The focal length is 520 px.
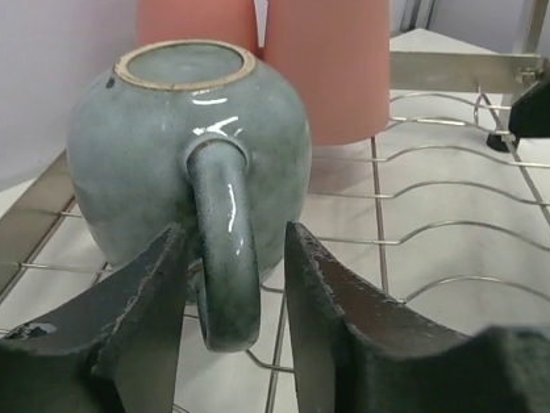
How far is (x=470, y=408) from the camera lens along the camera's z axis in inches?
1.63

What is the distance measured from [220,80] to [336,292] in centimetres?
10.3

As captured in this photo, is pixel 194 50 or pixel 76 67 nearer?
pixel 194 50

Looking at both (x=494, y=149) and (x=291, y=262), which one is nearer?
(x=291, y=262)

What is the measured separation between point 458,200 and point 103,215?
0.26 m

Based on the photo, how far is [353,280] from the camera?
10.3 cm

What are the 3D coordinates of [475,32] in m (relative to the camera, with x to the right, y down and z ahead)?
(0.242, -0.211, 0.626)

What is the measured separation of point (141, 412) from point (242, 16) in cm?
25.2

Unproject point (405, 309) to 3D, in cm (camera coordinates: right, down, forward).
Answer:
(2.2, 1.7, 9.0)

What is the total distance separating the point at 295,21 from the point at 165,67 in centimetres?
12.5

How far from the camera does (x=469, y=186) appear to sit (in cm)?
37.3

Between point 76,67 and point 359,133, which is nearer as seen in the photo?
point 359,133

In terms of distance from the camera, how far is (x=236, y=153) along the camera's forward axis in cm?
15.9

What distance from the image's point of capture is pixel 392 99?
1.530 feet

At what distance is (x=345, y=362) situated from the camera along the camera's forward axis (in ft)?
0.23

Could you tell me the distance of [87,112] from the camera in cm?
17.6

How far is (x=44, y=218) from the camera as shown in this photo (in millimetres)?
255

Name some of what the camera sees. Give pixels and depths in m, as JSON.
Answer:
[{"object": "tall cup", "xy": [329, 24], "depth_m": 0.283}, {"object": "round mug", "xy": [179, 154], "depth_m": 0.160}]
